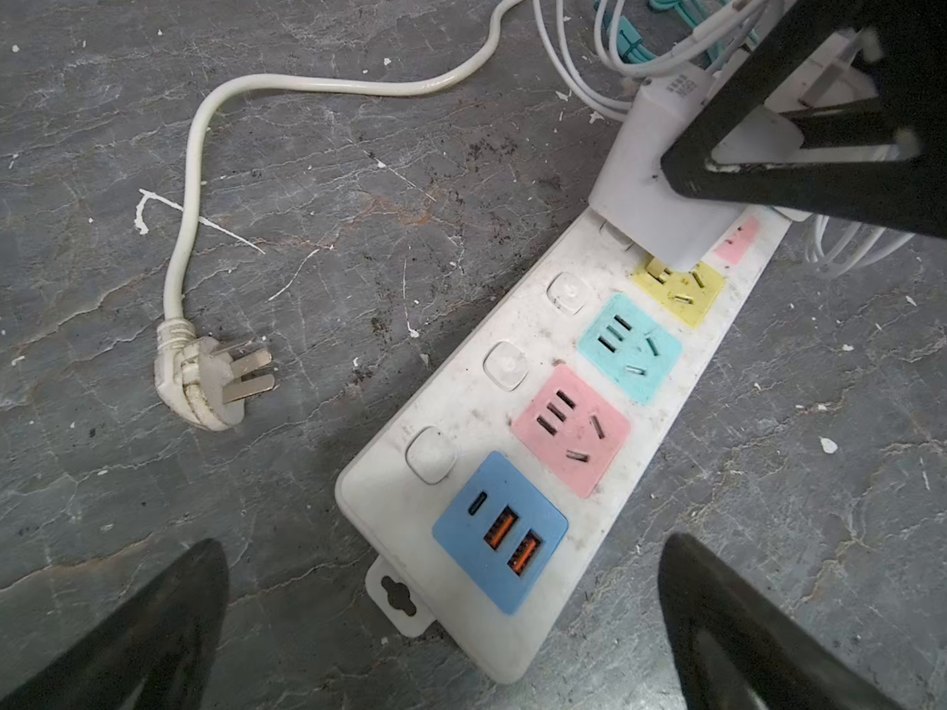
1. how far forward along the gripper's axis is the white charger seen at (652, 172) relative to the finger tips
About 100 millimetres.
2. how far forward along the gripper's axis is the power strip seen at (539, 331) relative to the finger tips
About 92 millimetres.
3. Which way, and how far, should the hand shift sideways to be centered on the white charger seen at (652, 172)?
Roughly 75 millimetres right for the white charger seen at (652, 172).
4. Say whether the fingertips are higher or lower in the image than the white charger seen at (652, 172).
In the image, the fingertips appear lower than the white charger seen at (652, 172).
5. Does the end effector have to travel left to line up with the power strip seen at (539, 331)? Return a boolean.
False
